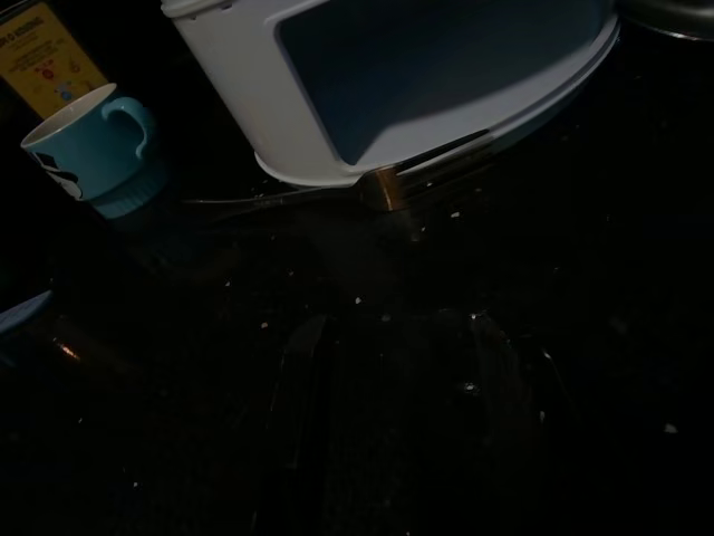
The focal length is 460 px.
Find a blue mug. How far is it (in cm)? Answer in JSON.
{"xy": [95, 146], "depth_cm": 32.7}
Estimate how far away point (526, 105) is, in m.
0.23
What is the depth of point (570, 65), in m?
0.23
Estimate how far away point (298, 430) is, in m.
0.09
